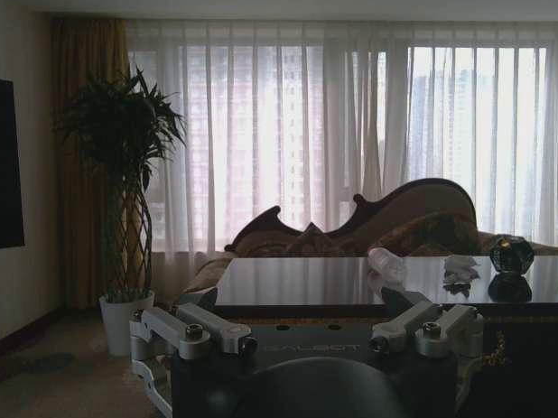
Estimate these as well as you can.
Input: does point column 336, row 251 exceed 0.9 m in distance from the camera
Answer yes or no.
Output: yes
